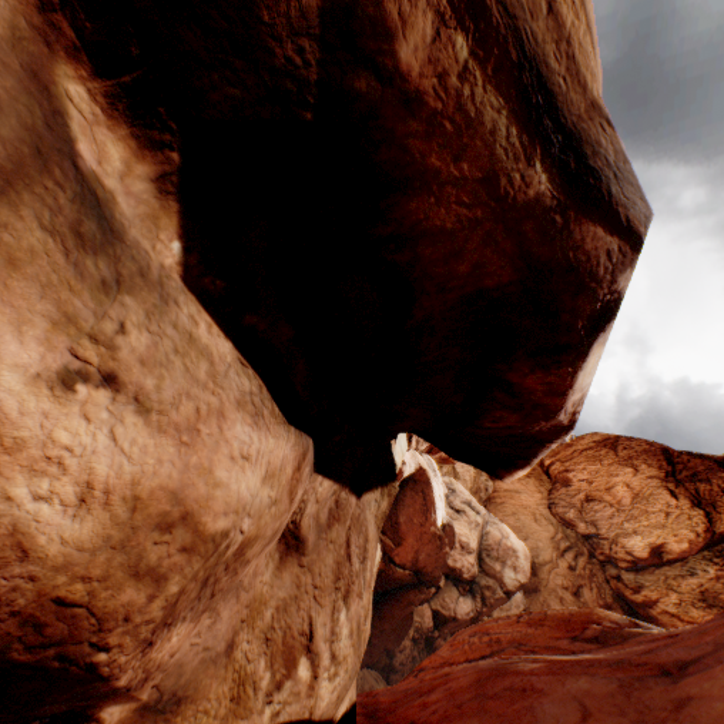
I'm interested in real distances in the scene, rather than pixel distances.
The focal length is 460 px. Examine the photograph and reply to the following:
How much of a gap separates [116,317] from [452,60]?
196 cm

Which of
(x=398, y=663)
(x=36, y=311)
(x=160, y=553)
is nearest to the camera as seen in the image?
(x=36, y=311)

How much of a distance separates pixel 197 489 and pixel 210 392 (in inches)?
18.2

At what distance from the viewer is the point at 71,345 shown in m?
1.58

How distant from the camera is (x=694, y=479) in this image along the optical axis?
1376 inches

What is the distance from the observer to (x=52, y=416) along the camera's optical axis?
4.94 ft

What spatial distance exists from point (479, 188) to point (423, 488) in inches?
869

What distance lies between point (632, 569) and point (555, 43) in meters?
39.7

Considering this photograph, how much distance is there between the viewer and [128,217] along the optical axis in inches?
78.9

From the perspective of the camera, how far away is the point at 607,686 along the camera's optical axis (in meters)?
4.60

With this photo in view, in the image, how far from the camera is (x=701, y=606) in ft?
97.4

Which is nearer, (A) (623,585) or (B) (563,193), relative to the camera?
(B) (563,193)

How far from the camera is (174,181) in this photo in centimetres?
212

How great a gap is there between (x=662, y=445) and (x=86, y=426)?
1836 inches

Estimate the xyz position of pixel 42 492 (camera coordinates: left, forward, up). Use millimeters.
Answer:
(1061, 1462, -435)

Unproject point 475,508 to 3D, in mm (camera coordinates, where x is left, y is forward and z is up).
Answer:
(-8486, 33870, -11110)

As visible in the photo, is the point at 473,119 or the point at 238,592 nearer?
the point at 473,119

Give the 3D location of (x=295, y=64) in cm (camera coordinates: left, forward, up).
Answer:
(28, 195, 121)

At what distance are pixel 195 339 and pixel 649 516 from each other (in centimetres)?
3938

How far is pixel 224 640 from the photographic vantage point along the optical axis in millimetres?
2925

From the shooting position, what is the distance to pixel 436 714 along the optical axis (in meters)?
4.94

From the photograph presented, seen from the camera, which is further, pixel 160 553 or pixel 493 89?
pixel 493 89

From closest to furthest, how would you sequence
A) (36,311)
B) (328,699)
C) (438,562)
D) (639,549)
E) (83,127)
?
(36,311)
(83,127)
(328,699)
(438,562)
(639,549)
